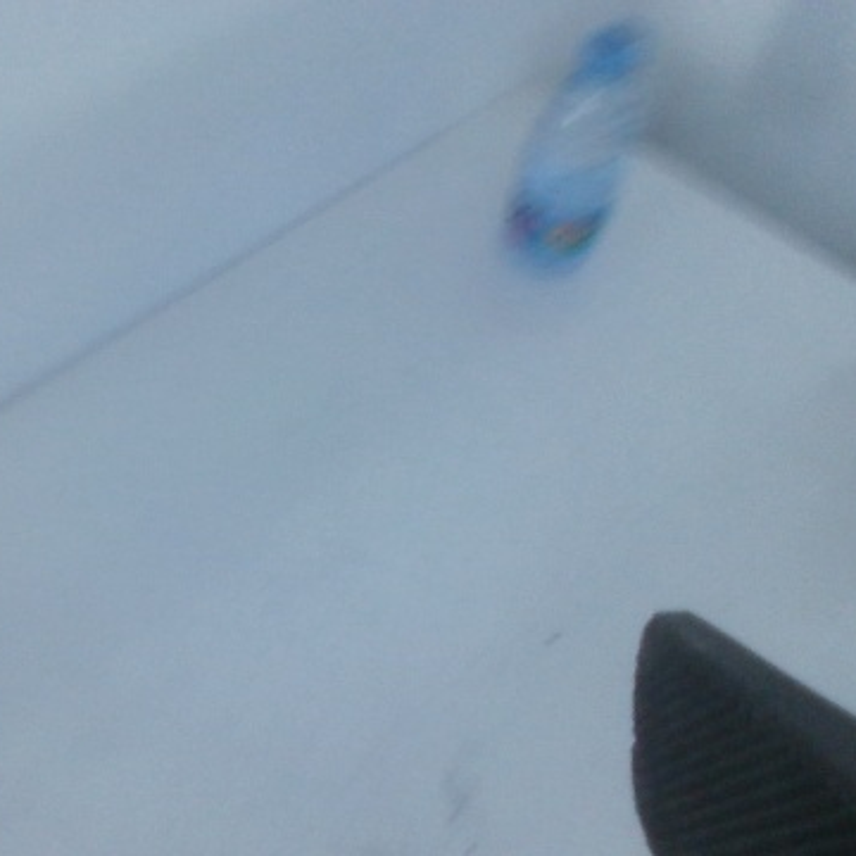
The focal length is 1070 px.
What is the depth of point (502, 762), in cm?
54.2
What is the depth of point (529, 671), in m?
0.572
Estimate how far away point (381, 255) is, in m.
0.763
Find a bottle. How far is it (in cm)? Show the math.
Position in the image: (588, 129)
Edge pixels: (536, 127), (623, 161)
Apparent size = √((623 - 536)² + (161 - 127)²) = 93 px
Real size ≈ 6.0 cm
Depth = focal length · real size / apparent size = 1070 · 6.0 / 93 = 69.0 cm
